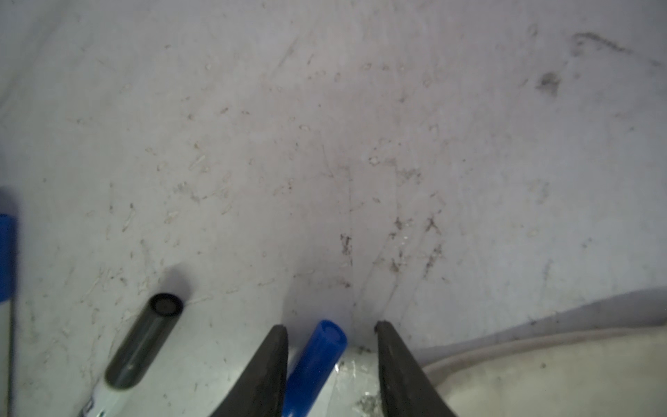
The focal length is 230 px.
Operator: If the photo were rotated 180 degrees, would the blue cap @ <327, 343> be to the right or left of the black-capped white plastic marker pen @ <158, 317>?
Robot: left
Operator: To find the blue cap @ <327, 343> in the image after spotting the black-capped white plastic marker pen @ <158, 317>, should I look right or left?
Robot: right
